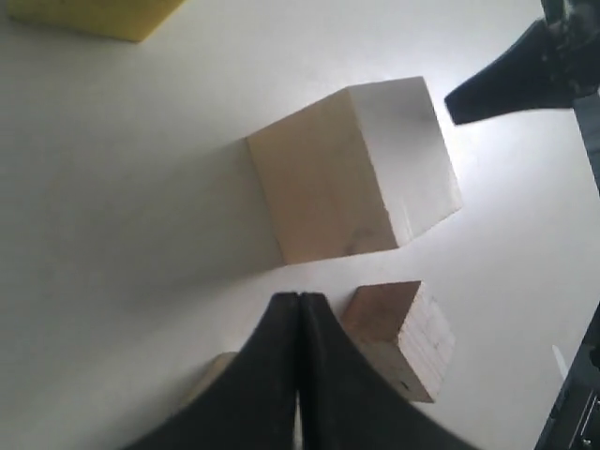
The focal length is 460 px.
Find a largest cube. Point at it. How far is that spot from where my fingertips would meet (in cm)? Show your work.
Where the fingertips would meet: pixel (304, 327), depth ≈ 12.0 cm
Largest cube: pixel (357, 177), depth ≈ 21.9 cm
Ahead = object depth - fingertip depth = 21.9 - 12.0 = 9.9 cm
Right of the fingertips ≈ 2.7 cm
Down from the fingertips ≈ -4.5 cm
Distance = √(ahead² + right² + down²) = √(9.9² + 2.7² + (-4.5)²) = 11.2 cm
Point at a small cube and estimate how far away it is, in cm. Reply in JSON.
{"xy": [395, 322], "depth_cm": 26.5}
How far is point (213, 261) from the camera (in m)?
0.241
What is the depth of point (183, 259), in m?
0.229
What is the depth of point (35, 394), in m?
0.176
